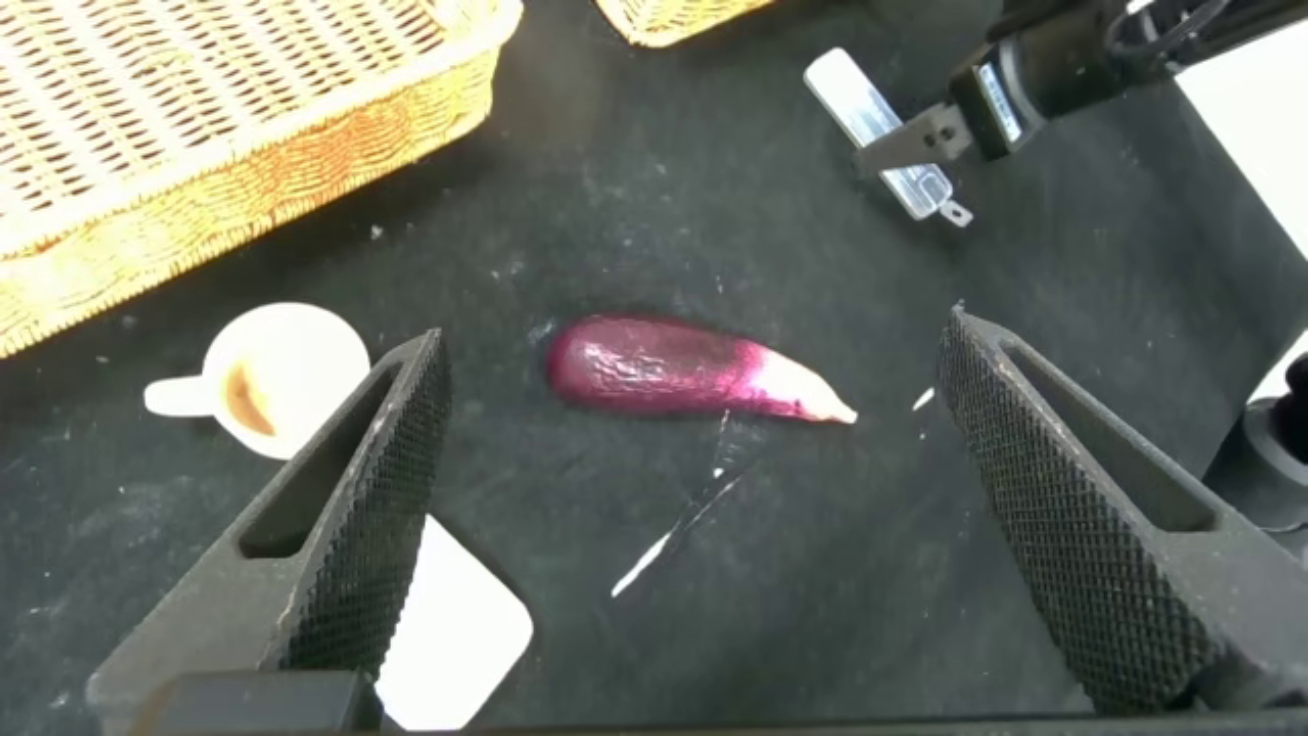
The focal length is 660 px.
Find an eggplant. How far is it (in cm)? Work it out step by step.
Pixel: (628, 364)
Opposite edges: (699, 411), (704, 329)
Size in the image = √((704 - 699)² + (411 - 329)²) = 82 px
Real size ≈ 3.9 cm
Distance from the camera = focal length · real size / size in the image = 660 · 3.9 / 82 = 31.4 cm
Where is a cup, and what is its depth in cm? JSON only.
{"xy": [289, 364], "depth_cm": 25.9}
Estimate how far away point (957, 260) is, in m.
0.443
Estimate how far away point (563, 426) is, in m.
0.311
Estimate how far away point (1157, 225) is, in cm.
53.7
